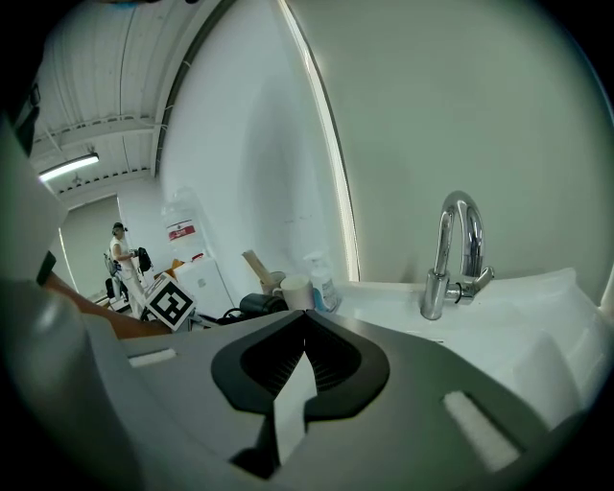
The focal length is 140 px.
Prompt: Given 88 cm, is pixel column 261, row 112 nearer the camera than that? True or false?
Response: True.

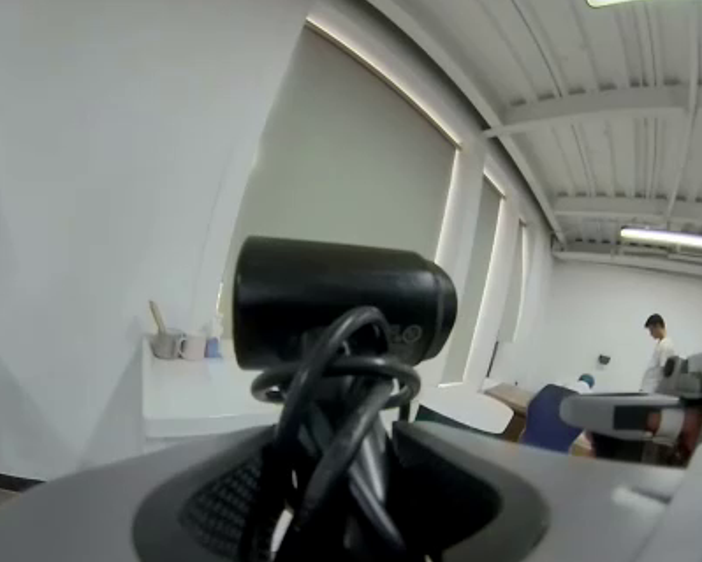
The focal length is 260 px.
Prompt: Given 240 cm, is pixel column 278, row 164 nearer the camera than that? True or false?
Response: True.

